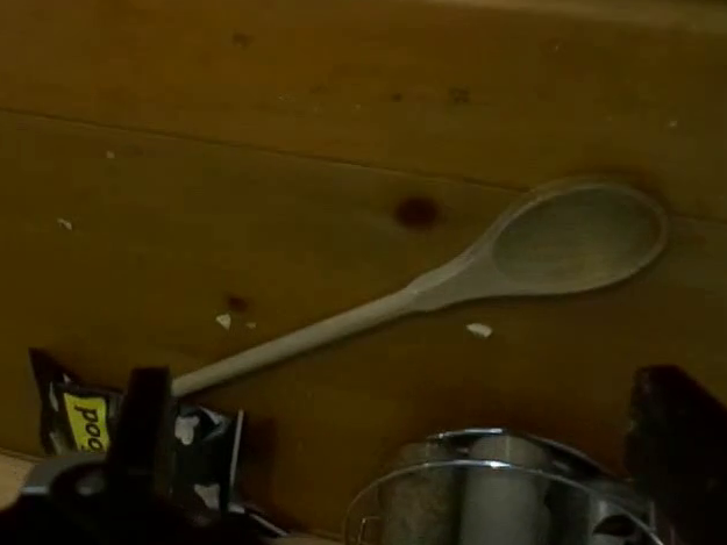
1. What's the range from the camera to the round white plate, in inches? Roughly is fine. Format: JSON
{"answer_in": null}
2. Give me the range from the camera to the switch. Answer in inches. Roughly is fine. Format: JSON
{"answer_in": null}
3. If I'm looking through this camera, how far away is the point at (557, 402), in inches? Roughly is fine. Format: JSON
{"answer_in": 18}
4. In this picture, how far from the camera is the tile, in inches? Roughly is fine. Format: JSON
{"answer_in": null}
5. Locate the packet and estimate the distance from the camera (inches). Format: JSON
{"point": [85, 422], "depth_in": 20}
